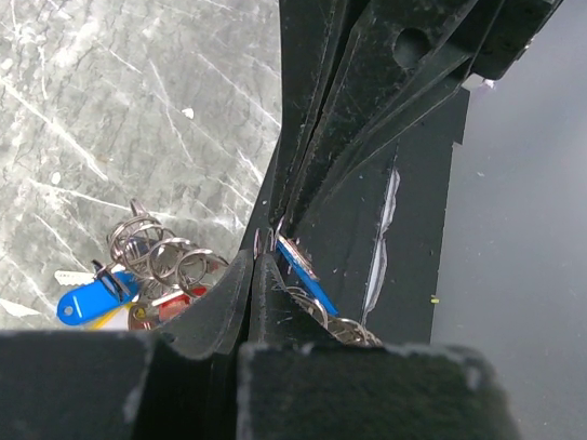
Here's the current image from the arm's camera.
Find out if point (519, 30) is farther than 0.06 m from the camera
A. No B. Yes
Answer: B
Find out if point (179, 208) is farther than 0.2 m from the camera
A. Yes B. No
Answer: A
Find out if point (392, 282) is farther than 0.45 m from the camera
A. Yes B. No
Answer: B
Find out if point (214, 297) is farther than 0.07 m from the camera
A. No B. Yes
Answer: B
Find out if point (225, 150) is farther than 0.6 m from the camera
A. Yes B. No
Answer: B
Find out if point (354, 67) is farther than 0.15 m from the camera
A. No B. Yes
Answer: A
